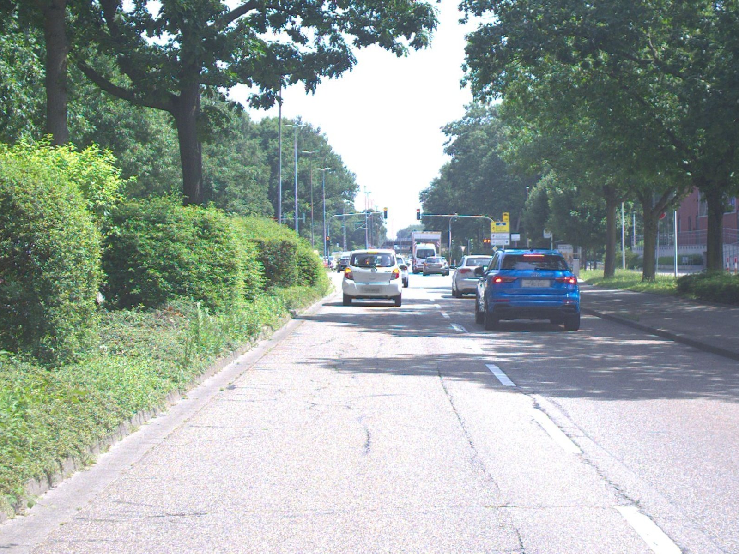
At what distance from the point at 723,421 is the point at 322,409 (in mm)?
3730

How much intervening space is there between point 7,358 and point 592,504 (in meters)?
4.97

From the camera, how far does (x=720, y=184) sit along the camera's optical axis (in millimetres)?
45916

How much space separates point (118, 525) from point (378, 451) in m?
3.67

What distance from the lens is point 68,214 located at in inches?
504

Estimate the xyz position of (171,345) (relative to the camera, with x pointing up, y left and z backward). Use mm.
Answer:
(-759, 2216, -17711)

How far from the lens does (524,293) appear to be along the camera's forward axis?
2951 cm

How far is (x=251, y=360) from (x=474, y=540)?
43.1ft

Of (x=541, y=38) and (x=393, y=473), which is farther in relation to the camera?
(x=541, y=38)

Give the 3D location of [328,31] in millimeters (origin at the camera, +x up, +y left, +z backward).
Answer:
(5929, 988, -38365)

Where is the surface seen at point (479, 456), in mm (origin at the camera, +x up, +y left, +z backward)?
(-1334, -823, -11801)

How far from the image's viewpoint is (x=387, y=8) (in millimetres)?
35359

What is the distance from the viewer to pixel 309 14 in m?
35.0

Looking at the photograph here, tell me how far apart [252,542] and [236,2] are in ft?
88.0

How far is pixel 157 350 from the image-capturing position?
17250 millimetres

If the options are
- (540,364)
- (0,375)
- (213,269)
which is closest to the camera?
(0,375)

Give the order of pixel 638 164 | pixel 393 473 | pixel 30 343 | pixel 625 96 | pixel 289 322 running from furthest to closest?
pixel 638 164, pixel 625 96, pixel 289 322, pixel 30 343, pixel 393 473

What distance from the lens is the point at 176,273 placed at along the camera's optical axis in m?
26.5

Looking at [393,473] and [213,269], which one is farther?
[213,269]

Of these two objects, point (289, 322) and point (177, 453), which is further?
point (289, 322)

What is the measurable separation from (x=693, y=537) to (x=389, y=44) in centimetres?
2778

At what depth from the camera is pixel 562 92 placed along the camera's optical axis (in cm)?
4118

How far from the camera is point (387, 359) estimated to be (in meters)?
21.9
